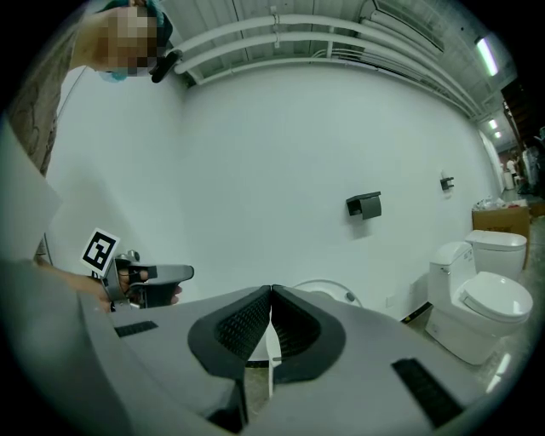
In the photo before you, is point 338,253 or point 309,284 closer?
point 309,284

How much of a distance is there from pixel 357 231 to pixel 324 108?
2.902 feet

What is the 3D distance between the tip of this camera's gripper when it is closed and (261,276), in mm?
664

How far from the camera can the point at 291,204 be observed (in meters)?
0.711

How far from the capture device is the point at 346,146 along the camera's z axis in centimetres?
69.7

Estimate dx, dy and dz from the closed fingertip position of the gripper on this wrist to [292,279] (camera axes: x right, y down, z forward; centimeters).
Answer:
(12.4, 29.9, 57.5)

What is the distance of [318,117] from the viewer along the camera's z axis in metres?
0.729

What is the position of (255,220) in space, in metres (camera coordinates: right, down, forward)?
(-0.097, 0.014, 0.729)

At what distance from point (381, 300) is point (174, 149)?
185.2cm

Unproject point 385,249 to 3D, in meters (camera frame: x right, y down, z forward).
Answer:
(0.701, 0.194, 0.630)

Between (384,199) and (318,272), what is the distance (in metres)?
0.613

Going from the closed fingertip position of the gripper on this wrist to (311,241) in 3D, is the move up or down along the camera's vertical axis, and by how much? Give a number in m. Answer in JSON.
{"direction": "down", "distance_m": 0.078}

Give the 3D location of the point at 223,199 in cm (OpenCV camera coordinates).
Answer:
(-29.9, -11.2, 76.1)

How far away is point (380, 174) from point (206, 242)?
3.933ft

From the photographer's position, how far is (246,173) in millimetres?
754

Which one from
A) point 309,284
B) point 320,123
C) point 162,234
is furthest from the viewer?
point 320,123

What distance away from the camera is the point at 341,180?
0.687 m

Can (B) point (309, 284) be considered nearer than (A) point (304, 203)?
Yes

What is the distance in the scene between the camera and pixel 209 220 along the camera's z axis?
76.4 cm

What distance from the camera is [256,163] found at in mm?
751

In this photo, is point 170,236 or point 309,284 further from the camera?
point 170,236

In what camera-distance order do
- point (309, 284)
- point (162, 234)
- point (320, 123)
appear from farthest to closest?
point (320, 123)
point (162, 234)
point (309, 284)

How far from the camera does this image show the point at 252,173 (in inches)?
29.50

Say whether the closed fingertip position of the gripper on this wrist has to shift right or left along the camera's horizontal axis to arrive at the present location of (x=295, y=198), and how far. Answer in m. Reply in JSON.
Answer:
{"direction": "right", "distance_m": 0.142}

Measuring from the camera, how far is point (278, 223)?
712mm

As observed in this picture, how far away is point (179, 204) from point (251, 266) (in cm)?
66.9

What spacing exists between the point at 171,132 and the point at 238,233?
3.327ft
